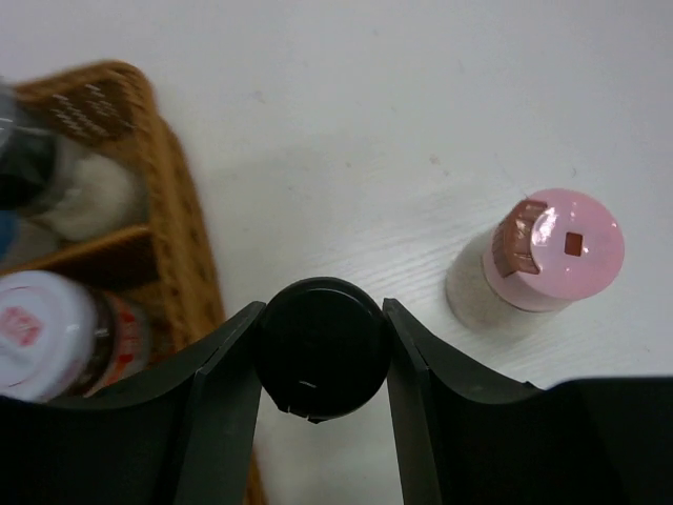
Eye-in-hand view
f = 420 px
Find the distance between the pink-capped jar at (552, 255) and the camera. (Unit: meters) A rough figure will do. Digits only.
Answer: 0.16
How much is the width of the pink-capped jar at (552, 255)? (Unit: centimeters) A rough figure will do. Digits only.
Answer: 5
